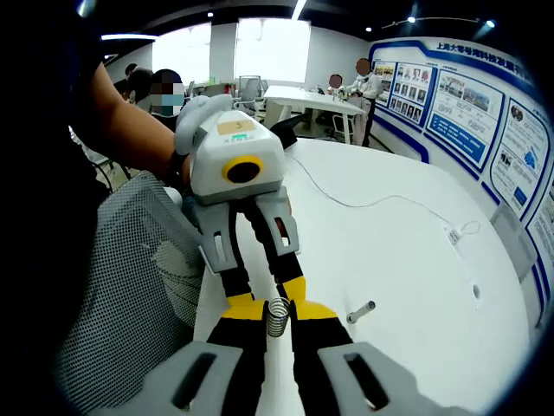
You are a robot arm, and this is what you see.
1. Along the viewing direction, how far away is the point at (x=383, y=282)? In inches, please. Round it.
about 10 in
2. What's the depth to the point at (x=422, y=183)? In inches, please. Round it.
about 21 in
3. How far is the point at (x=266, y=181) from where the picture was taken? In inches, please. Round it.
about 6 in
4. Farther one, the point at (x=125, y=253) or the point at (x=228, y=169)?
the point at (x=125, y=253)
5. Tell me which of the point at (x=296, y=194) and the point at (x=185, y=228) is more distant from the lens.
the point at (x=296, y=194)
